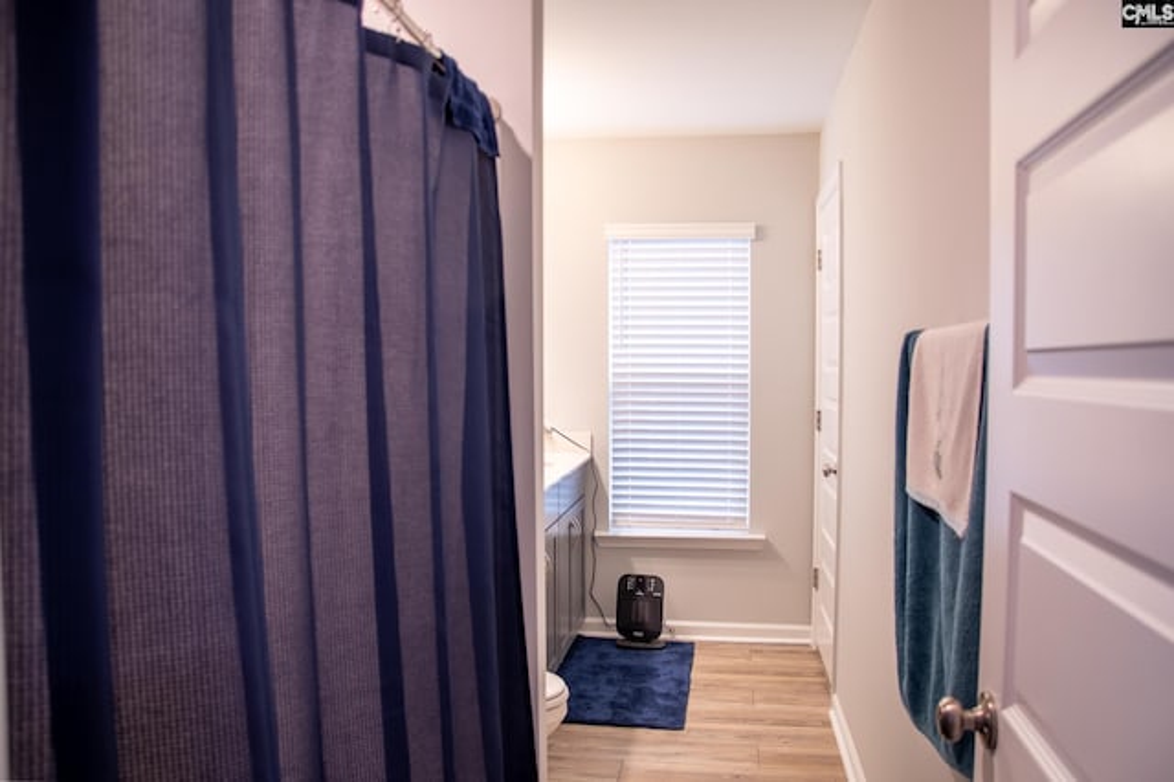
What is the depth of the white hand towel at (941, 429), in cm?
134.9
